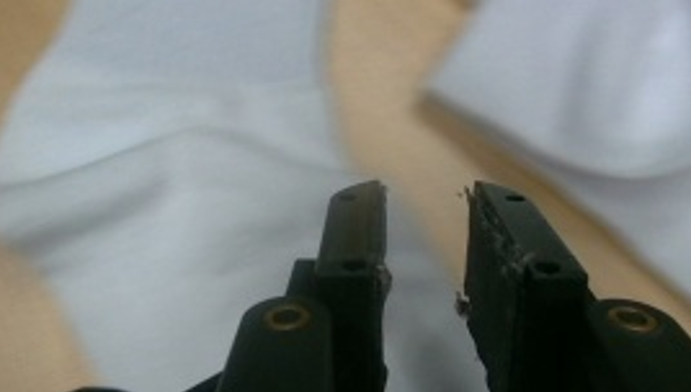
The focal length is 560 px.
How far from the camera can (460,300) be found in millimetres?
136

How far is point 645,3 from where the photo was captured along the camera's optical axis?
148 millimetres

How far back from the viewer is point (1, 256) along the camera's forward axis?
13.8cm

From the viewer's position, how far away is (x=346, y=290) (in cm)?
7.6

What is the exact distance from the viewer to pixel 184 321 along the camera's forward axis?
0.431ft

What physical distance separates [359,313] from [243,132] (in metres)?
0.083

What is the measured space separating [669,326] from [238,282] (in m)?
0.094

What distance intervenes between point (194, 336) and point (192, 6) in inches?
3.61

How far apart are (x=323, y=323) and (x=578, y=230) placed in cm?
9.8

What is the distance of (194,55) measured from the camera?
15.5 cm

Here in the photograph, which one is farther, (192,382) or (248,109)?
(248,109)

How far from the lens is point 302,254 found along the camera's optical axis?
136 millimetres

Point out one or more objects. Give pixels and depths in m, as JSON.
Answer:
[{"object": "folded sock", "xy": [622, 63], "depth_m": 0.140}, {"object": "flat sock", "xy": [174, 156], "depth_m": 0.142}]

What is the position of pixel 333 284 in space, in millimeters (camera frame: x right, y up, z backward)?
(-1, -12, -76)

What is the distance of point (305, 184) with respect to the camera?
0.467 ft

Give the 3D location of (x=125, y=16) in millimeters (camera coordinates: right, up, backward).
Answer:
(-61, 50, -159)
